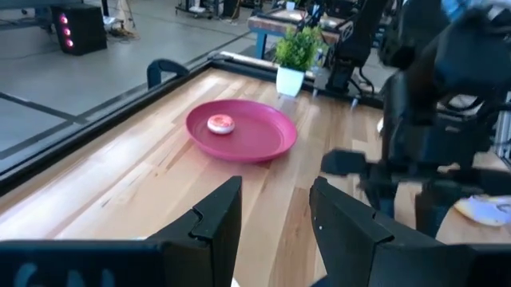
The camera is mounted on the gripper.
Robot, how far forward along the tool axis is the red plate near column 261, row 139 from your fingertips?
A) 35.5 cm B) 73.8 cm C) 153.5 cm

A

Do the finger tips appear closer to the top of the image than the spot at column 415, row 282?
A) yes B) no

A

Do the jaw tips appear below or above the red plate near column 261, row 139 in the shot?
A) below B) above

A

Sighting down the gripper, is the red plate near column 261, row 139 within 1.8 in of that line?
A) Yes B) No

B

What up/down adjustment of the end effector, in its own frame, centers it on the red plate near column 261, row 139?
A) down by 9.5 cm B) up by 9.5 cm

A

